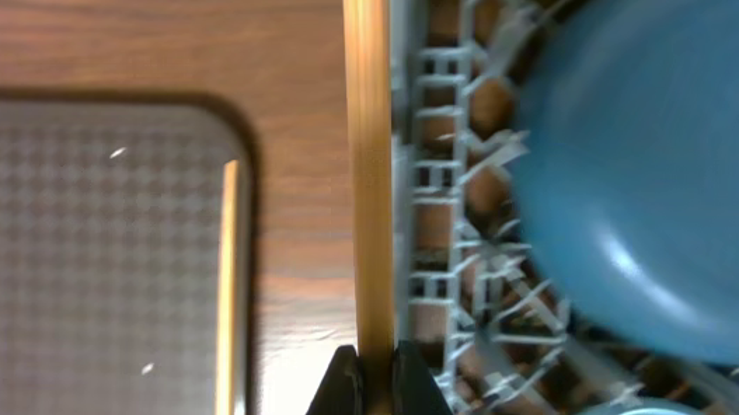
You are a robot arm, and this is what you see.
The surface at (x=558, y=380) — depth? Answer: 27.3 cm
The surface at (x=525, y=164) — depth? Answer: 21.3 cm
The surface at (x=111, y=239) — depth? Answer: 31.5 cm
